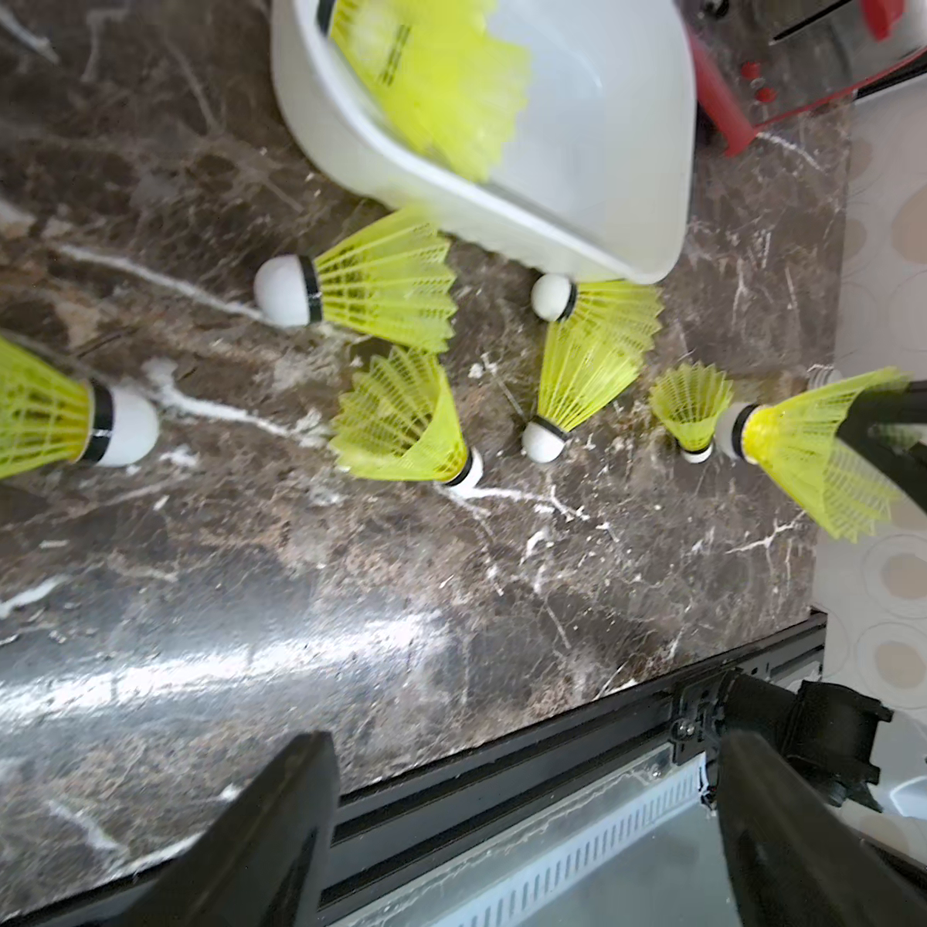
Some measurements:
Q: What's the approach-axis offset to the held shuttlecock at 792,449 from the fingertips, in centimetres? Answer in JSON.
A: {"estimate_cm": 13.6}
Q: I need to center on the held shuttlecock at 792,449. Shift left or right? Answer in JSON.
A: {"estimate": "right"}
